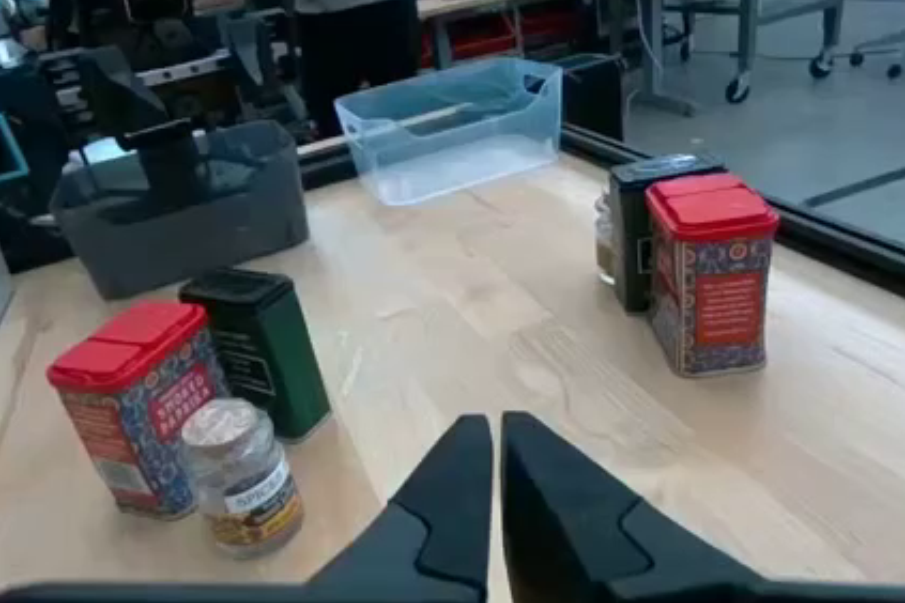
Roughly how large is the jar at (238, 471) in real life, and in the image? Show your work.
Actual size: about 6.7 cm
Opposite edges: (214, 401), (267, 553)
Size in the image = sqrt((267 - 214)^2 + (553 - 401)^2) = 161 px
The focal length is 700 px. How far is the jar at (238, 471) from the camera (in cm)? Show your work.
Depth = focal length * actual size / size in the image = 700 * 6.7 / 161 = 29.1 cm
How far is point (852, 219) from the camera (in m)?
2.26
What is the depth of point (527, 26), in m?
4.72
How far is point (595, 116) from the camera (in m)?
2.64
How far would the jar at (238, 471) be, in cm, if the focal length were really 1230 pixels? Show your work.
Depth = focal length * actual size / size in the image = 1230 * 6.7 / 161 = 51.2 cm
